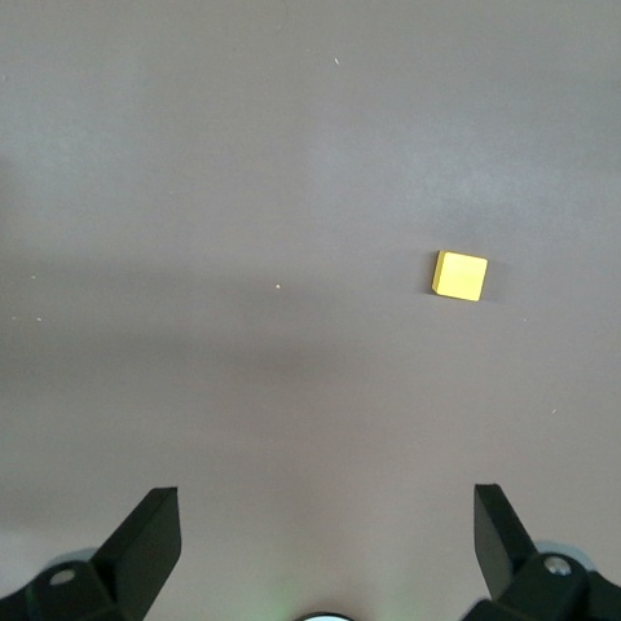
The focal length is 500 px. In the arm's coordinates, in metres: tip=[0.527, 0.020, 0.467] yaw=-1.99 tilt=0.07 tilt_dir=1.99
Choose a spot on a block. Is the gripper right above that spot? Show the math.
Block: pixel (459, 276)
Where the gripper would land: (365, 297)
Gap right in the picture ~ 0.110 m
Gap up in the picture ~ 0.030 m
Picture right, in the arm's axes = (cos(yaw), sin(yaw)) = (cos(-1.99), sin(-1.99)) = (-0.407, -0.913)
Picture up, in the arm's axes = (-sin(yaw), cos(yaw)) = (0.913, -0.407)
Move = gap right * picture right + gap up * picture up = 0.110 * (-0.407, -0.913) + 0.030 * (0.913, -0.407) = (-0.017, -0.113) m
Goal = tip + move = (0.527, 0.020) + (-0.017, -0.113) = (0.510, -0.093) m
Distance to move = sqrt((-0.017)**2 + (-0.113)**2) = 0.114 m
Lined up (within 0.02 m)? 0.114 >= 0.02, so no
